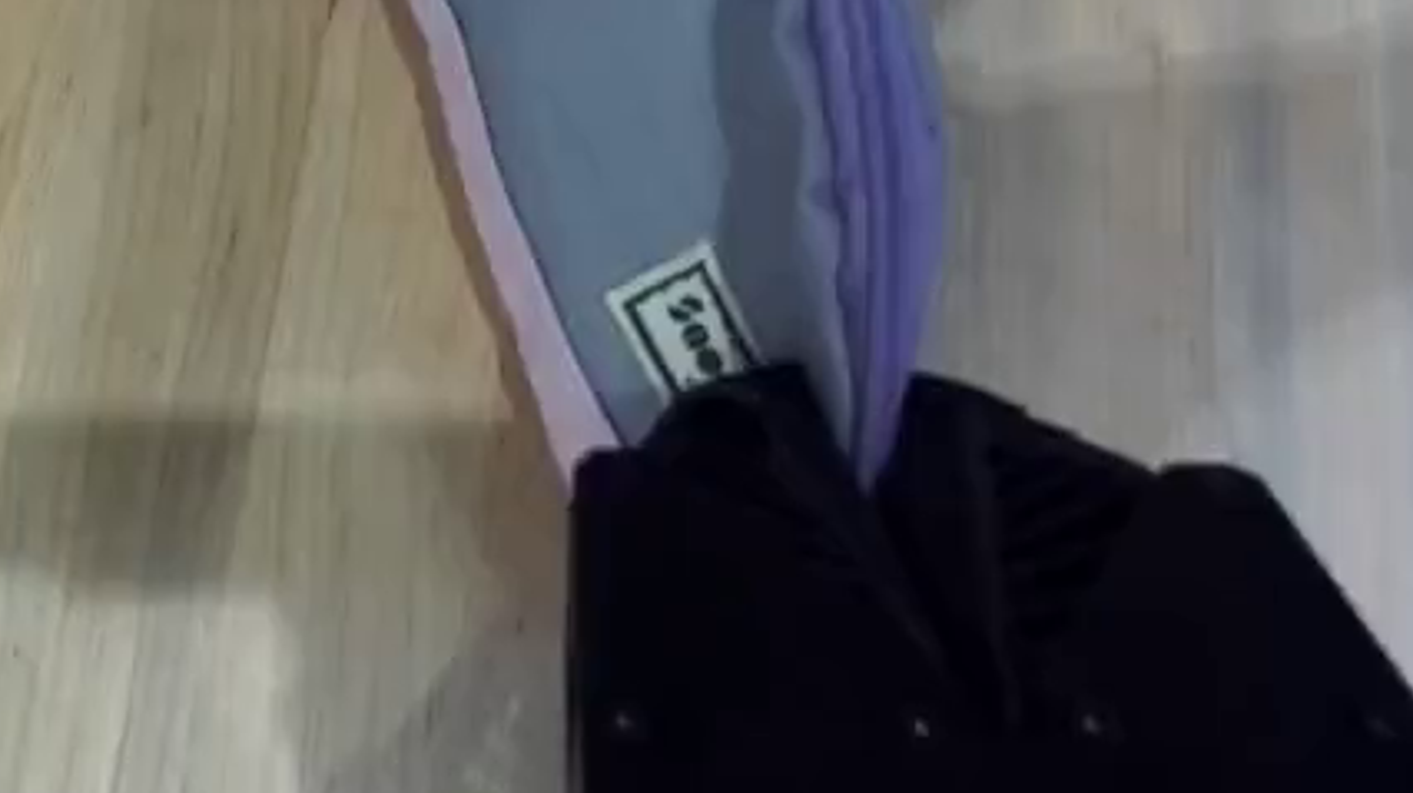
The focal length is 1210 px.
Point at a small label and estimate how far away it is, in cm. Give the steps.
Location: (678, 316)
Edges: (636, 351), (731, 303)
Size in pixels = √((731 - 636)² + (351 - 303)²) = 106 px
Real size ≈ 1.8 cm
Depth = focal length × real size / size in pixels = 1210 × 1.8 / 106 = 20.5 cm
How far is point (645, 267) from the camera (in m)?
0.203
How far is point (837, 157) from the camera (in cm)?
18.4
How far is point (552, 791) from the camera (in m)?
0.246
